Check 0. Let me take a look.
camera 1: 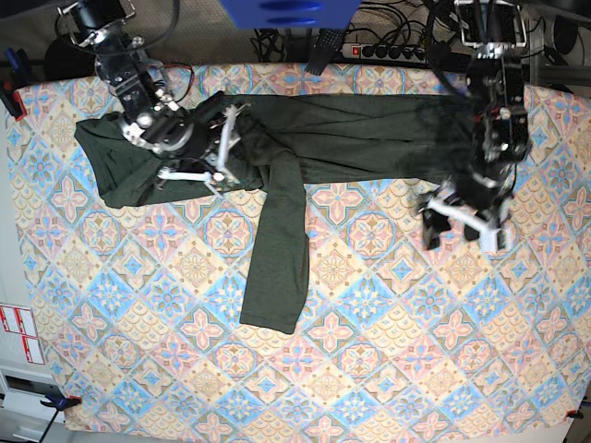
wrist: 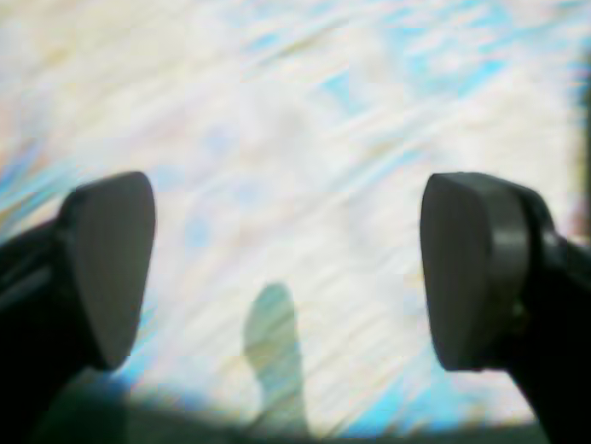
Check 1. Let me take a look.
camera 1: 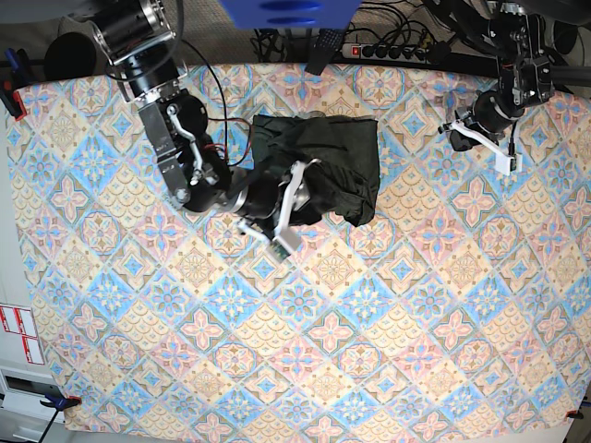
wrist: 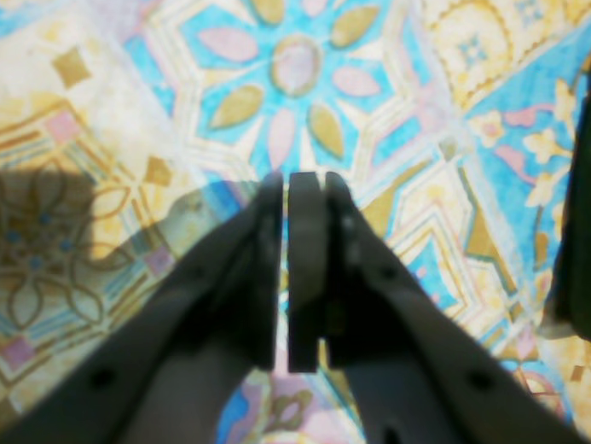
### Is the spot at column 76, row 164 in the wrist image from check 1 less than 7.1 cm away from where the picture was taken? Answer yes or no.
no

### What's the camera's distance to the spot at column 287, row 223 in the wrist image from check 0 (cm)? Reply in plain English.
Around 23.6 cm.

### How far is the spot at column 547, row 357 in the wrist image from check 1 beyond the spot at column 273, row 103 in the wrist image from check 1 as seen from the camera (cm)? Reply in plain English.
Around 5.5 cm, I think.

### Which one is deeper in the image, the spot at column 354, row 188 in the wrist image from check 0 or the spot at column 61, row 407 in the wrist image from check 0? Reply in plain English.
The spot at column 354, row 188 in the wrist image from check 0 is further.

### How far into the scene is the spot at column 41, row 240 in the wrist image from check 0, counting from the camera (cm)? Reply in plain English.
Approximately 7.7 cm.

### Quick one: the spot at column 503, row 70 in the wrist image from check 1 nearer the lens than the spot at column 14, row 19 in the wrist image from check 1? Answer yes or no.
no

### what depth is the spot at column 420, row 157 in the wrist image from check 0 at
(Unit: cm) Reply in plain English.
Roughly 26.7 cm.

